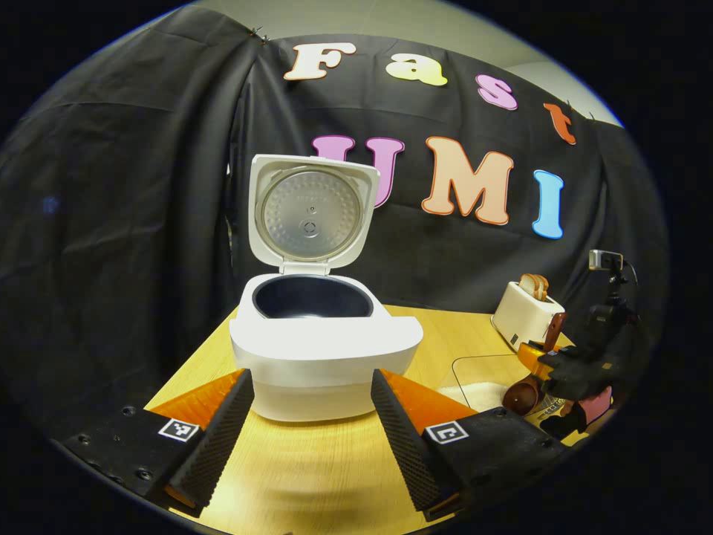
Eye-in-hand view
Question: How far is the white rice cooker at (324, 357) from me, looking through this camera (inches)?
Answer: 7.6 inches

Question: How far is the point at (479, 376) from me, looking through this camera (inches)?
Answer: 14.6 inches

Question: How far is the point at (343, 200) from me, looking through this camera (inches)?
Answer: 15.8 inches

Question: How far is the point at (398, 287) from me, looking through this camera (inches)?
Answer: 31.2 inches

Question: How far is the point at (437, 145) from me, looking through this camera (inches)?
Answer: 24.7 inches

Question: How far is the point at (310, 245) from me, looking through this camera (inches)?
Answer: 16.9 inches

